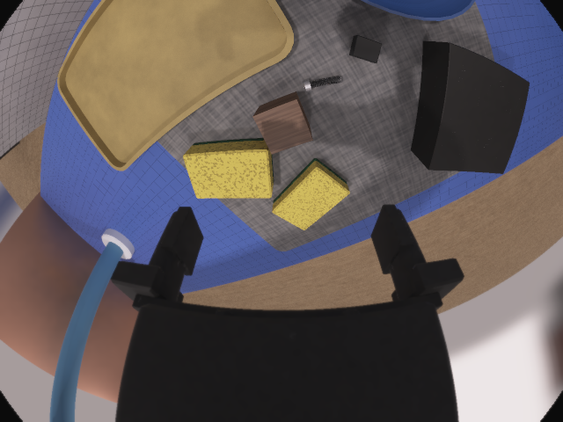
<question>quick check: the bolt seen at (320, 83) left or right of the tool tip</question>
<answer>right</answer>
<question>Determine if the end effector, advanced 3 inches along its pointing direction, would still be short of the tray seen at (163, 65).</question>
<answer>yes</answer>
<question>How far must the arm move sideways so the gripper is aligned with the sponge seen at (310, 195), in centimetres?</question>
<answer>3.0 to the right</answer>
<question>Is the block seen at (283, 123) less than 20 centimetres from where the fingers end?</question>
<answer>yes</answer>
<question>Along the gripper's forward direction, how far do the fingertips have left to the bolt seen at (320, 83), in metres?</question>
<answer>0.138</answer>
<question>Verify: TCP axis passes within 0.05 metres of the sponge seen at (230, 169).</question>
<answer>no</answer>
